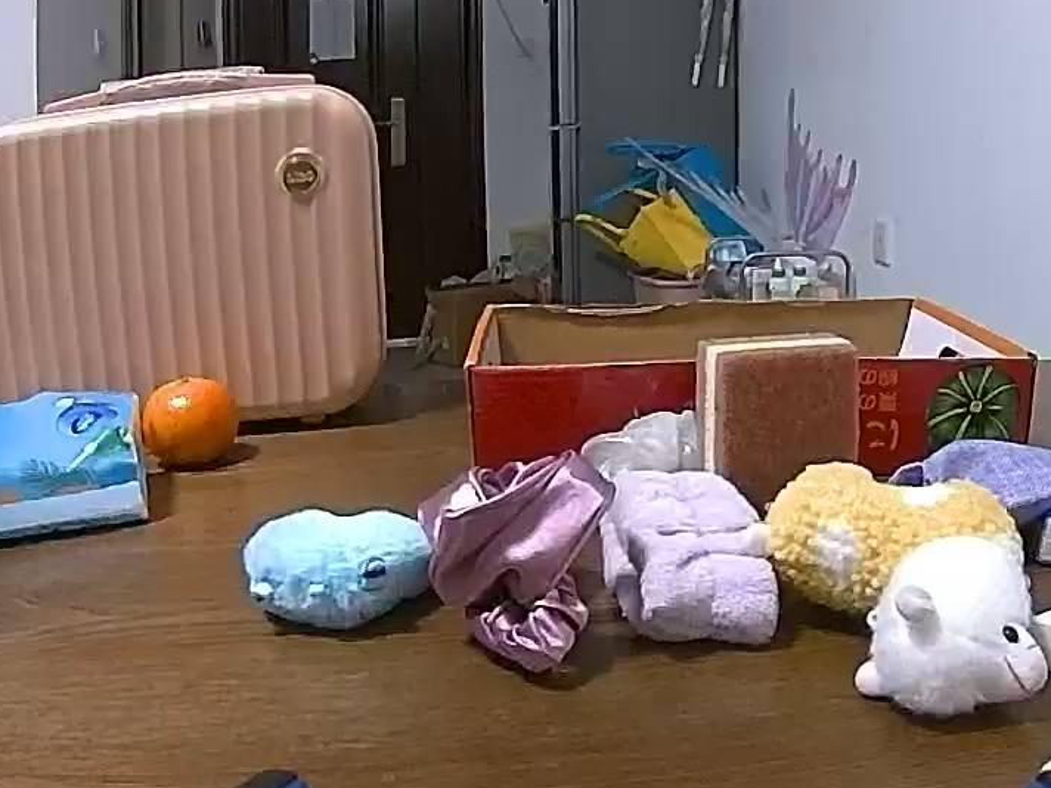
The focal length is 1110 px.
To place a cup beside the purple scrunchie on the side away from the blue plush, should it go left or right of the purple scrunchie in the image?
Right
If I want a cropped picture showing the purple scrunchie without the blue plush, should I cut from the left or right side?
Left
